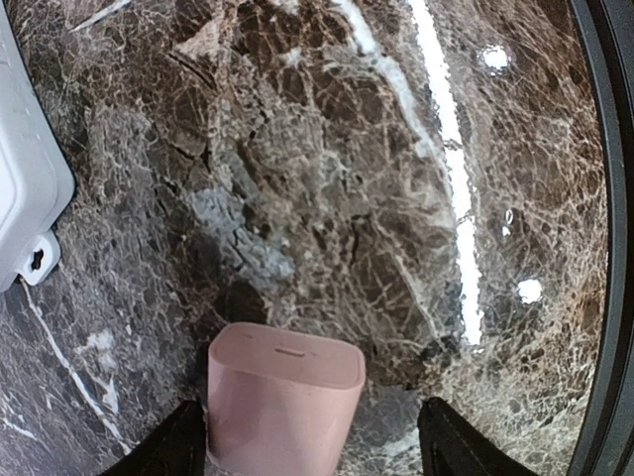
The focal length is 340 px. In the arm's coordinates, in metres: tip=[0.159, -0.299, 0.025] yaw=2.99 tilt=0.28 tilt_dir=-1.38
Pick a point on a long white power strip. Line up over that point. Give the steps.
Long white power strip: pixel (36, 178)
Where the gripper would land: (316, 419)
Error right in the image ≈ -0.086 m
Error up in the image ≈ 0.076 m
Image right, in the arm's axes = (cos(yaw), sin(yaw)) = (cos(2.99), sin(2.99)) = (-0.989, 0.151)
Image up, in the arm's axes = (-sin(yaw), cos(yaw)) = (-0.151, -0.989)
Move = error right × image right + error up × image up = -0.086 × (-0.989, 0.151) + 0.076 × (-0.151, -0.989) = (0.074, -0.088) m
Goal = tip + move = (0.159, -0.299) + (0.074, -0.088) = (0.233, -0.387) m
Distance to move = √(0.074² + (-0.088)²) = 0.115 m
Already lined up (within 0.02 m)? 0.115 ≥ 0.02, so no
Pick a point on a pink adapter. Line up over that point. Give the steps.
Pink adapter: pixel (284, 387)
Where the gripper would land: (316, 419)
Error right in the image ≈ -0.006 m
Error up in the image ≈ 0.020 m
Image right, in the arm's axes = (cos(yaw), sin(yaw)) = (cos(2.99), sin(2.99)) = (-0.989, 0.151)
Image up, in the arm's axes = (-sin(yaw), cos(yaw)) = (-0.151, -0.989)
Move = error right × image right + error up × image up = -0.006 × (-0.989, 0.151) + 0.020 × (-0.151, -0.989) = (0.003, -0.021) m
Goal = tip + move = (0.159, -0.299) + (0.003, -0.021) = (0.162, -0.320) m
Distance to move = √(0.003² + (-0.021)²) = 0.021 m
Already lined up (within 0.02 m)? 0.021 ≥ 0.02, so no
